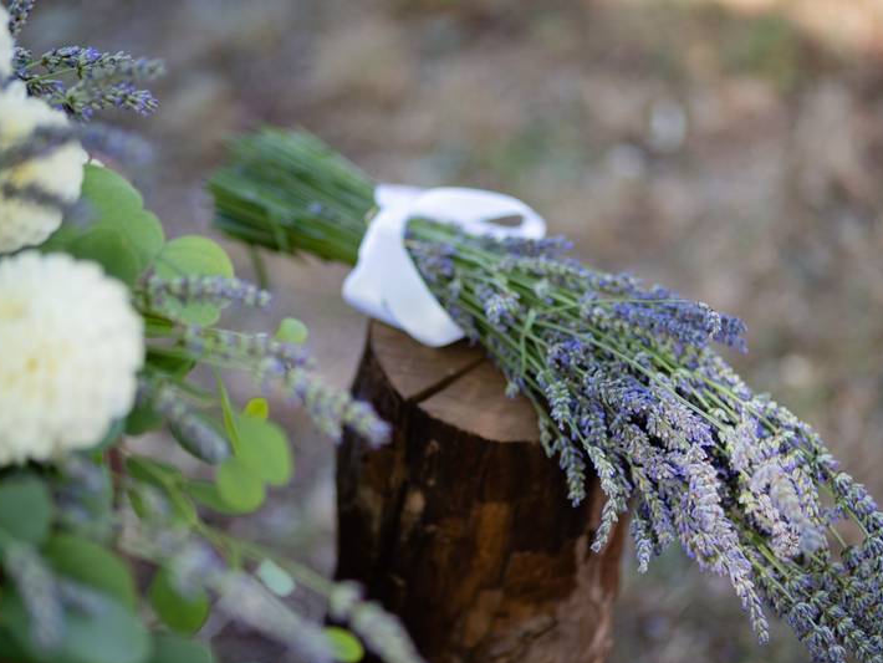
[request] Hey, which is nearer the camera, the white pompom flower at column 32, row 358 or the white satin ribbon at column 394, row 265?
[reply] The white pompom flower is closer.
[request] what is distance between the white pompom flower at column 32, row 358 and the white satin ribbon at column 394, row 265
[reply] Close to 11.1 inches.
